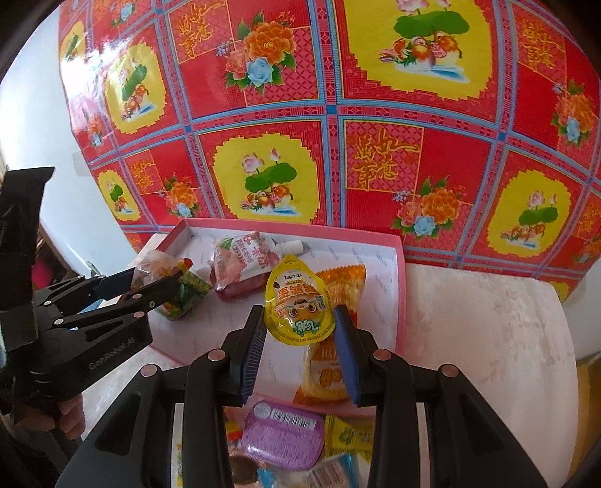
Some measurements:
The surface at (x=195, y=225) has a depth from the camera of 0.291 m.
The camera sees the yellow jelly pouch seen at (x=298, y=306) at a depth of 0.107 m.
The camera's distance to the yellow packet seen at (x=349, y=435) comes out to 0.112 m.
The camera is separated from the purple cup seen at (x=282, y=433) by 0.118 m.
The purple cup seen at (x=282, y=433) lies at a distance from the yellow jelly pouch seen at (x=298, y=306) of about 0.097 m.
